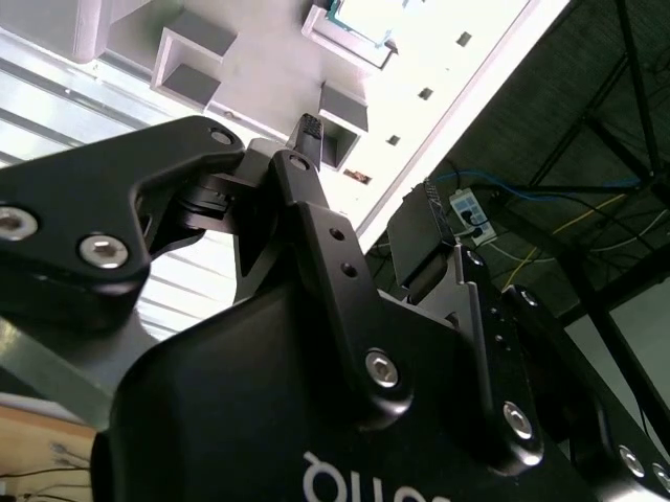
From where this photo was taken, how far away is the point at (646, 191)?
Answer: Approximately 91.9 centimeters.
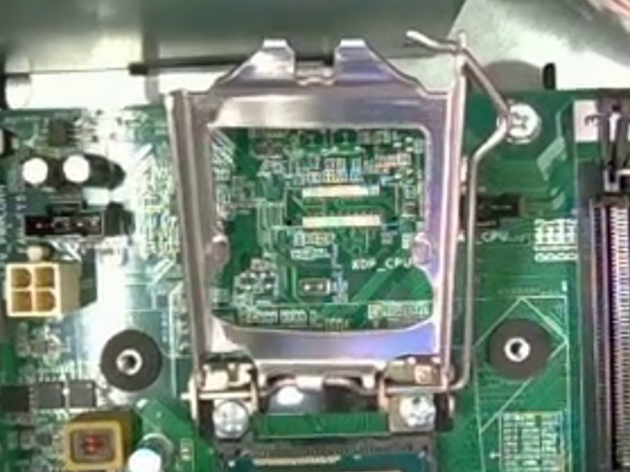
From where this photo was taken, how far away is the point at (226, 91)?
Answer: Approximately 14.5 centimeters.
